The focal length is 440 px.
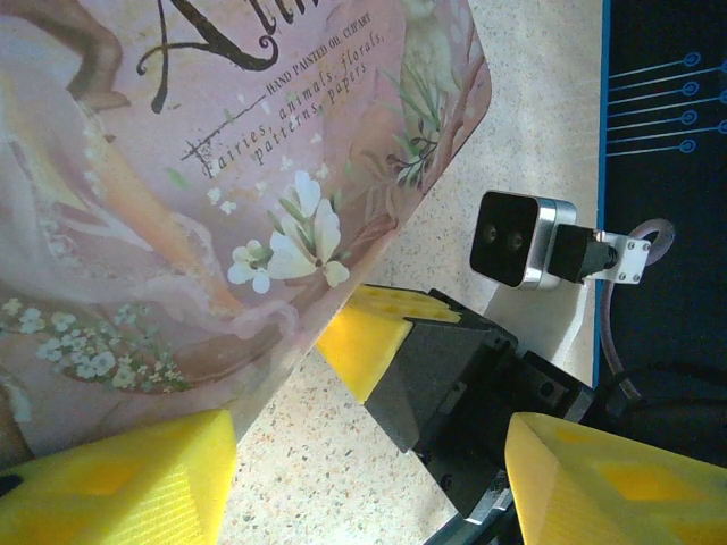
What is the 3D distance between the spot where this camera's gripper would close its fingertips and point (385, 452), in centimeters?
20.8

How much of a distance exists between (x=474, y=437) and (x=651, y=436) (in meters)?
0.081

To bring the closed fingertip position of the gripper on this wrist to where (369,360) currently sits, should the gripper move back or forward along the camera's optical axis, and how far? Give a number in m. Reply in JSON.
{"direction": "forward", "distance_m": 0.067}

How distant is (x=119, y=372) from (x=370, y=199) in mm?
80

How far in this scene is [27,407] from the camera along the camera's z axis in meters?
0.073

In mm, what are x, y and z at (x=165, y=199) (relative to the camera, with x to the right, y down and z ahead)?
(-40, -15, 89)

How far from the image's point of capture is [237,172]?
0.101m

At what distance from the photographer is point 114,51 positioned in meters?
0.081

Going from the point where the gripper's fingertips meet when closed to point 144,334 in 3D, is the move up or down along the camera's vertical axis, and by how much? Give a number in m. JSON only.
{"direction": "up", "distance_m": 0.022}

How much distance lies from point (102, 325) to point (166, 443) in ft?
0.082

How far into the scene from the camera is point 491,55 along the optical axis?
360 millimetres

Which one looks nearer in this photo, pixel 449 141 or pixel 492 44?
pixel 449 141

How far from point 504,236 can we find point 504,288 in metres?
0.029

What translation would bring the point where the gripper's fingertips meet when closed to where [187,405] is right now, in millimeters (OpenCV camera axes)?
(-39, -6, 1)

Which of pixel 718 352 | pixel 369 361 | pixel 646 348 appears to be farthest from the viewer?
pixel 646 348

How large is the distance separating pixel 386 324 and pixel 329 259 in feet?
0.158

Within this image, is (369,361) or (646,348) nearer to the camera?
(369,361)

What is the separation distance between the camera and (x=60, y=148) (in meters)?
0.076

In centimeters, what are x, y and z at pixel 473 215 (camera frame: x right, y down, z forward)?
(8.7, -4.5, 34.9)

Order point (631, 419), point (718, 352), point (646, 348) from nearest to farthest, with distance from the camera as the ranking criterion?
point (631, 419), point (718, 352), point (646, 348)

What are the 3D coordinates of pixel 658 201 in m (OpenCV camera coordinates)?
(0.408, -0.097, 0.606)

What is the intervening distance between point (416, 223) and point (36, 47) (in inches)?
9.44

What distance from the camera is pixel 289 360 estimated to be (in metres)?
0.114

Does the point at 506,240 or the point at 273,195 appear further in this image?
the point at 506,240

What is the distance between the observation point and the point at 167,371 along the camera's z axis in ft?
0.297

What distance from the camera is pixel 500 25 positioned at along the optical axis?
1.213ft

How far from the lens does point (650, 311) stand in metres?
0.618
